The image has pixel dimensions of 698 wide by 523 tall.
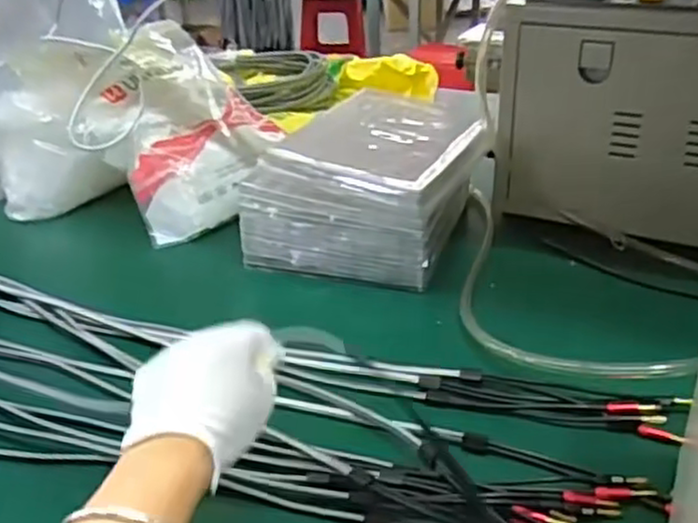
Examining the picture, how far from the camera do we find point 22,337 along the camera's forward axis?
0.733 metres

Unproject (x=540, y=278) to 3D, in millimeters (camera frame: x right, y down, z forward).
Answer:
(225, 20, 855)

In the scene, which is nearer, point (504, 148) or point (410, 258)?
point (410, 258)

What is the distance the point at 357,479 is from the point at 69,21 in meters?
0.831

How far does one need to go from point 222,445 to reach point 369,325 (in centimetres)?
43.8

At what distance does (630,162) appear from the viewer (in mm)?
828

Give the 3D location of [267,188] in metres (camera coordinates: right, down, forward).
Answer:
(-0.092, -0.083, 0.828)

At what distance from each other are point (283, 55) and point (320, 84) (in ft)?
0.432

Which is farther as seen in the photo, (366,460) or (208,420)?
(366,460)

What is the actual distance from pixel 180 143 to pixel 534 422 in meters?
0.581

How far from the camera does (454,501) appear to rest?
1.707 feet

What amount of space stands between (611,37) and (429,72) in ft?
2.172

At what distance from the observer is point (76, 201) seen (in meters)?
1.000

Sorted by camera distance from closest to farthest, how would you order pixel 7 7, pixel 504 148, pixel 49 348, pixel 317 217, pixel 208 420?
1. pixel 208 420
2. pixel 49 348
3. pixel 317 217
4. pixel 504 148
5. pixel 7 7

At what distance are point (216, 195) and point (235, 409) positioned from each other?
556 mm

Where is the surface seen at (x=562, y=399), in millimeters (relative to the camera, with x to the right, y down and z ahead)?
(184, 119, 630)

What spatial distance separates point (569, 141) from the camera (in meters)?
0.858

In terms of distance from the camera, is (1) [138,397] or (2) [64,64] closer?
(1) [138,397]

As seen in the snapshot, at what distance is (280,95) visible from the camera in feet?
4.173

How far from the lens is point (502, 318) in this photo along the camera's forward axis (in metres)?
0.865

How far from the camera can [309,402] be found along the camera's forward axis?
0.603m

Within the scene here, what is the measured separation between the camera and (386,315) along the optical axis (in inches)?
32.90

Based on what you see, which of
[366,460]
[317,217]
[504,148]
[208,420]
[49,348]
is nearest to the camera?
[208,420]
